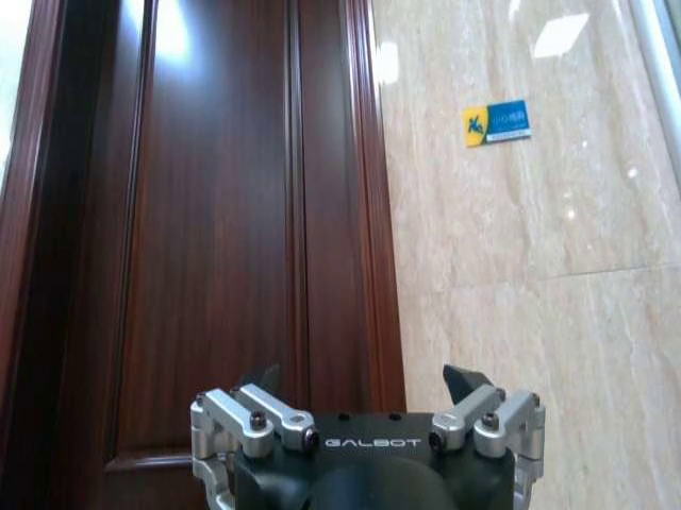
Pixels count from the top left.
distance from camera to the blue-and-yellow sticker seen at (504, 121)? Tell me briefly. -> The z-distance from the camera to the blue-and-yellow sticker seen at (504, 121) is 67 cm.
